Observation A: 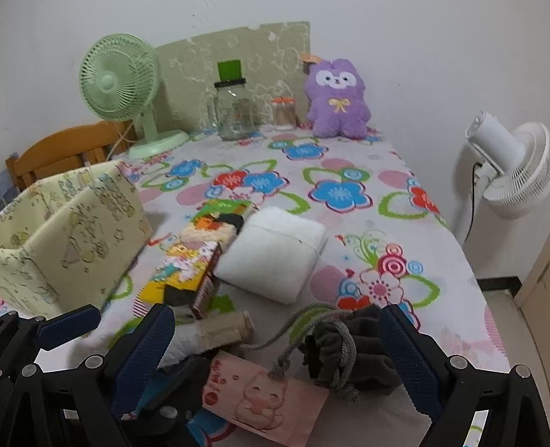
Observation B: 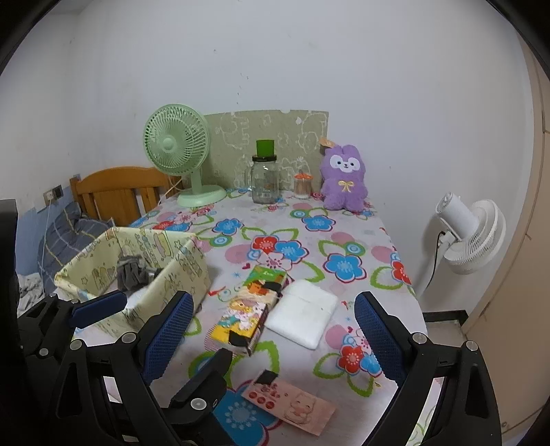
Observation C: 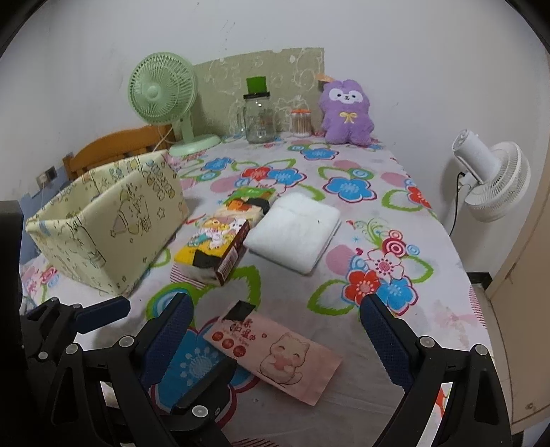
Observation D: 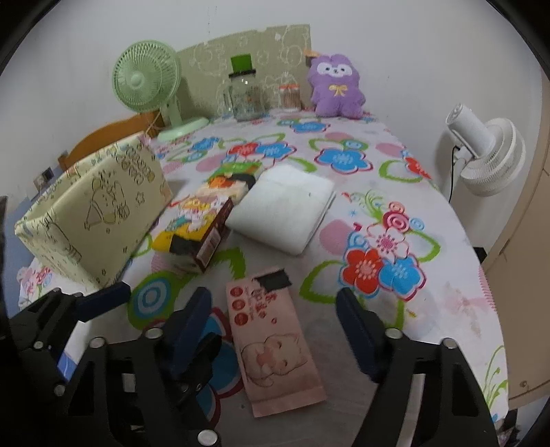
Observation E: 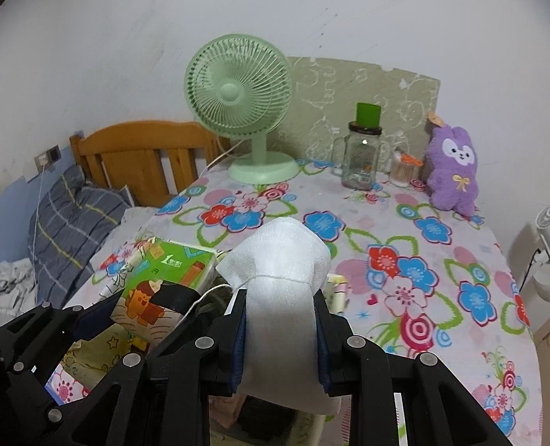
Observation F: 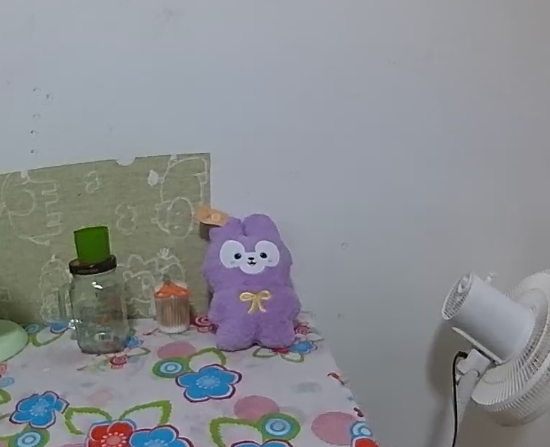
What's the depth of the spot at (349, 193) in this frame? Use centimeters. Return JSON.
{"answer_cm": 77.6}
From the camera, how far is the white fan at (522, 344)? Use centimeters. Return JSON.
{"answer_cm": 65.0}
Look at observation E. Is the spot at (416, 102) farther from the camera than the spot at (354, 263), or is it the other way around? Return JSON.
{"answer": "spot at (416, 102)"}
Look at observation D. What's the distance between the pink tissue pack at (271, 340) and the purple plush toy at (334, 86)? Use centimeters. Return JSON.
{"answer_cm": 52.9}
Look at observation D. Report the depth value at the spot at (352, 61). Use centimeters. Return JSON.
{"answer_cm": 42.5}
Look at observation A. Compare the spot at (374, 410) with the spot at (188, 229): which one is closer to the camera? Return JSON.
{"answer": "spot at (374, 410)"}
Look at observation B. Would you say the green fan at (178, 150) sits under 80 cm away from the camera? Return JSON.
{"answer": true}
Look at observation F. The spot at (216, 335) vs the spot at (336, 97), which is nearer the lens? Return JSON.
{"answer": "spot at (216, 335)"}
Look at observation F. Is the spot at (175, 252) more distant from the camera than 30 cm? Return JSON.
{"answer": true}
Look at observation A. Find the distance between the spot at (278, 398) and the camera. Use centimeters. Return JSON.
{"answer_cm": 12.3}
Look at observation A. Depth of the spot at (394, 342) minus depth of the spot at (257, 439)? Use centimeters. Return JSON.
{"answer_cm": -2.0}
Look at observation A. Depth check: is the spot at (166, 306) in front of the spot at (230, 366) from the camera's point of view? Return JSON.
{"answer": true}
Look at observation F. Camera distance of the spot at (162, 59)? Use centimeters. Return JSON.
{"answer_cm": 68.5}
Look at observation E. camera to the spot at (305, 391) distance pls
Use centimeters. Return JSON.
{"answer_cm": 7.8}
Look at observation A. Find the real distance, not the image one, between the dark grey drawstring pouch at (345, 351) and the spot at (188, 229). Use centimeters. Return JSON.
{"answer_cm": 18.2}
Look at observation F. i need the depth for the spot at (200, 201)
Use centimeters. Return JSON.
{"answer_cm": 73.6}
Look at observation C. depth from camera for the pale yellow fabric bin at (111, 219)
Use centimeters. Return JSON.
{"answer_cm": 15.5}
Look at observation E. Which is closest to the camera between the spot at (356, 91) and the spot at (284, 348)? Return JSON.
{"answer": "spot at (284, 348)"}
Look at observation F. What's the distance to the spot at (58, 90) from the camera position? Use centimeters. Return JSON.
{"answer_cm": 66.1}
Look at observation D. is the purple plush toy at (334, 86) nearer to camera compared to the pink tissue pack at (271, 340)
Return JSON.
{"answer": false}
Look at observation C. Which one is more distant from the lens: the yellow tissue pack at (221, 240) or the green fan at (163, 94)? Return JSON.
{"answer": "green fan"}
